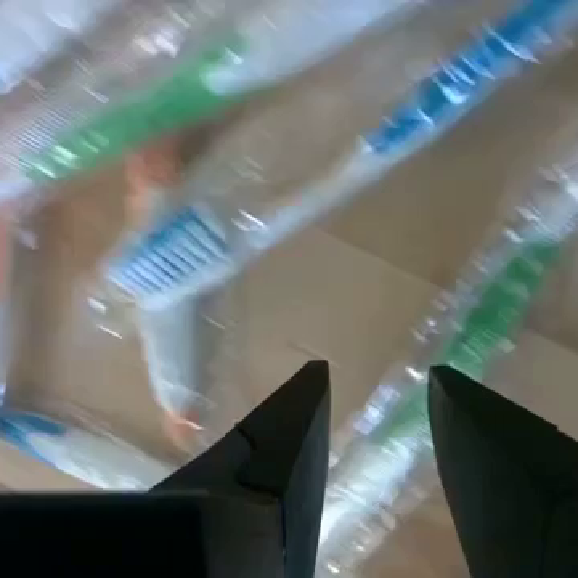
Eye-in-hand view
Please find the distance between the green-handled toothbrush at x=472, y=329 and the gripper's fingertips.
0.025 m.

